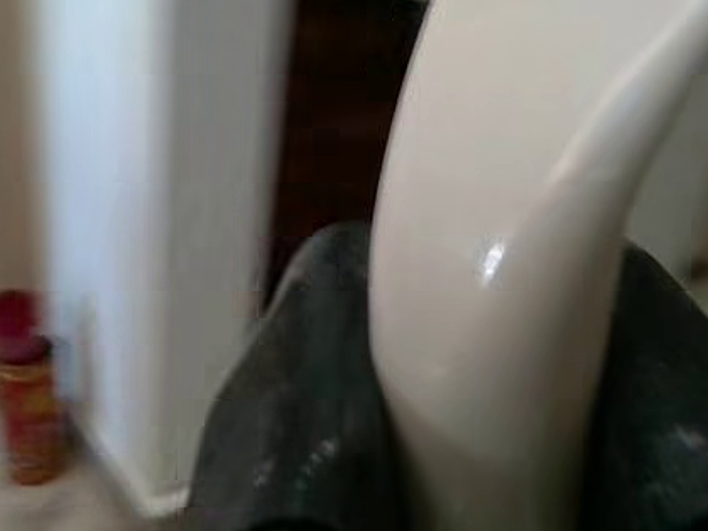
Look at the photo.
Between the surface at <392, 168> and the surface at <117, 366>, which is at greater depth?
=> surface at <117, 366>
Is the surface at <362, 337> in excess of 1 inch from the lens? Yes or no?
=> Yes
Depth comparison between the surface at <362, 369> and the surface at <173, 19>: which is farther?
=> surface at <173, 19>
